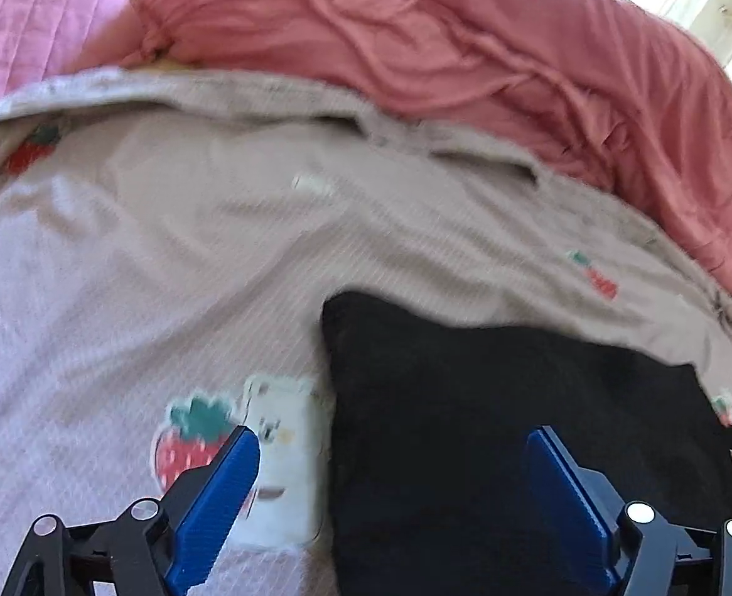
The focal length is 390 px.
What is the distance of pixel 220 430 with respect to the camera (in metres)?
0.171

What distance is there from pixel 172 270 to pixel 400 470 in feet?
0.561

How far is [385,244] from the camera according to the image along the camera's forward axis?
27.8cm

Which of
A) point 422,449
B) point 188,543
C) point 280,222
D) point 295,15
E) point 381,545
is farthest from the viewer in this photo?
point 295,15

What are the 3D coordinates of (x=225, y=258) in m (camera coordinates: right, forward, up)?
(-0.088, 0.230, 0.026)

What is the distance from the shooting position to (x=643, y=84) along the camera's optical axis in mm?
429

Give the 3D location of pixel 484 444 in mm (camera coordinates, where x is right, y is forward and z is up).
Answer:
(55, 165, -68)

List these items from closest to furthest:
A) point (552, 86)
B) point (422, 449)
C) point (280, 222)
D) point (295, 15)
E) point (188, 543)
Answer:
point (188, 543) → point (422, 449) → point (280, 222) → point (295, 15) → point (552, 86)

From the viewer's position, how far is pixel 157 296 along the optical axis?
0.199 metres

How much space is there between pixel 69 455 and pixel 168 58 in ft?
1.632

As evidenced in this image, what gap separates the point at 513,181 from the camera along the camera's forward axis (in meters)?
0.426

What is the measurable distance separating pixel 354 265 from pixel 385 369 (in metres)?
0.094

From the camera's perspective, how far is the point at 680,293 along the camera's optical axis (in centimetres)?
47.4

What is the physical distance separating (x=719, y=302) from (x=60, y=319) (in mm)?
927

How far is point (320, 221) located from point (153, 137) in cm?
16.0

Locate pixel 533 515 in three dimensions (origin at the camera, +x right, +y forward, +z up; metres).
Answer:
(0.074, 0.139, -0.095)

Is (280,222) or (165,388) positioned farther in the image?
(280,222)

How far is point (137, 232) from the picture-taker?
219mm

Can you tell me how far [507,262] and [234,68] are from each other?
362 mm

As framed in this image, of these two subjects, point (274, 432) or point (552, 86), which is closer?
point (274, 432)

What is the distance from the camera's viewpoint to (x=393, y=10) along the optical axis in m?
0.366

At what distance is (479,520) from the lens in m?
0.141

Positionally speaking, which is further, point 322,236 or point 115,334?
point 322,236
